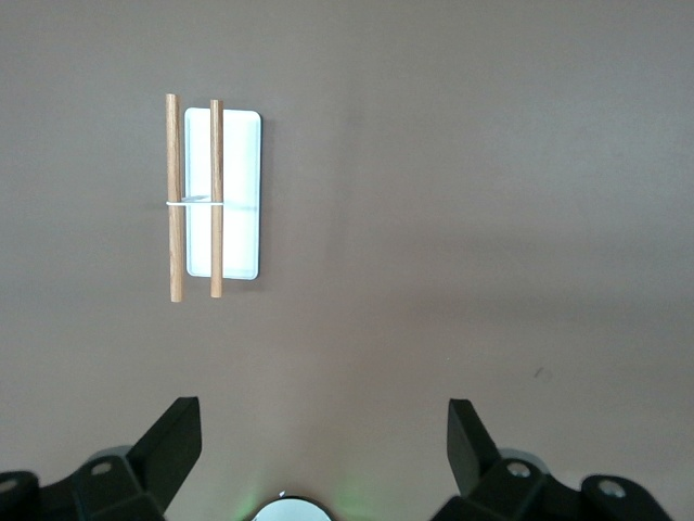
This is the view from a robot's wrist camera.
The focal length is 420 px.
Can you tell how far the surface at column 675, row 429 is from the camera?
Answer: 0.677 m.
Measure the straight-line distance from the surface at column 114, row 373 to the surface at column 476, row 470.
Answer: 0.704 m.
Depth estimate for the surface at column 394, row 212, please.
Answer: 0.615 m.
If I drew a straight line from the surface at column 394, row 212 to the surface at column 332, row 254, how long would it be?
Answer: 0.110 m.
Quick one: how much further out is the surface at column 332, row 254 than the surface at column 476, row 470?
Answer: 0.513 m.
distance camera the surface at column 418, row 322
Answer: 0.647 m.
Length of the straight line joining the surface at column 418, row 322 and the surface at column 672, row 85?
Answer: 0.484 m.
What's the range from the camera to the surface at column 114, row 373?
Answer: 0.672 m.
